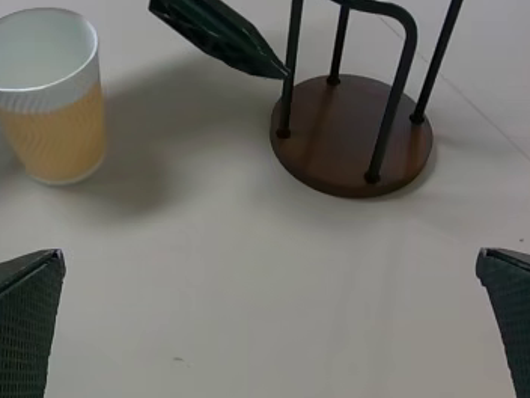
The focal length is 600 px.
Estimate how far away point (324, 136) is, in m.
0.386
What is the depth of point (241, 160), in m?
0.383
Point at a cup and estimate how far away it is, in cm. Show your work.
Pixel: (32, 62)
Opposite edges: (10, 15), (98, 164)
Size in the image = sqrt((98 - 10)**2 + (164 - 15)**2) = 173 px
True size ~ 10.1 cm
Distance from the camera = focal length * true size / size in the image = 600 * 10.1 / 173 = 35.0 cm
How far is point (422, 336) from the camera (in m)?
0.306
